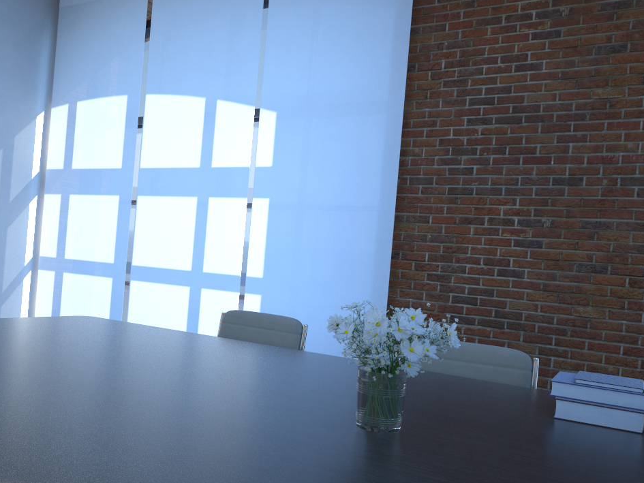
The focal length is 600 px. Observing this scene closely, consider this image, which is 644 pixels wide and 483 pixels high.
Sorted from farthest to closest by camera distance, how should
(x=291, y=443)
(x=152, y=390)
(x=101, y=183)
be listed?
(x=101, y=183), (x=152, y=390), (x=291, y=443)

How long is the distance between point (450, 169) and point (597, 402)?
2.62 meters

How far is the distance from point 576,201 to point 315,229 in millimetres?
1785

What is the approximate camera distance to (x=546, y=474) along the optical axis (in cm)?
118

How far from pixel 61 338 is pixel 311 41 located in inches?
122

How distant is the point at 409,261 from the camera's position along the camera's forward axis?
4208mm

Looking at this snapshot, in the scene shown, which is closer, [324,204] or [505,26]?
[505,26]

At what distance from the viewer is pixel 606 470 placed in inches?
48.8

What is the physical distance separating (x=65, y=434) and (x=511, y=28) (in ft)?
12.4

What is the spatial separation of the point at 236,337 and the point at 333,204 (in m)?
1.61

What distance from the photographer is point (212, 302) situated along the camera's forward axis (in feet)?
16.1

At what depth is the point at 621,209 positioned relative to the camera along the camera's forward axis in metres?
3.60

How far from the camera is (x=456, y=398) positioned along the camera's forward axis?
1.87m

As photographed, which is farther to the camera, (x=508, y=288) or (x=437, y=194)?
(x=437, y=194)

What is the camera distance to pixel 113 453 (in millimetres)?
1077

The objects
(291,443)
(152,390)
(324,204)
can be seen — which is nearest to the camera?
(291,443)

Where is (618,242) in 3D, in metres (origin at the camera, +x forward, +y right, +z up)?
(3.60, 1.75, -0.01)

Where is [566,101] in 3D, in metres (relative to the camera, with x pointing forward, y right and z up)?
(3.81, 1.51, 0.86)

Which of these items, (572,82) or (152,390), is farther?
(572,82)

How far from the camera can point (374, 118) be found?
4.34 m

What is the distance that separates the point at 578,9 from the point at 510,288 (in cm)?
177

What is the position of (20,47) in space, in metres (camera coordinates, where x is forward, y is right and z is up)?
(5.85, -2.90, 1.86)

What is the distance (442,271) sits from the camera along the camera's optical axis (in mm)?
4087
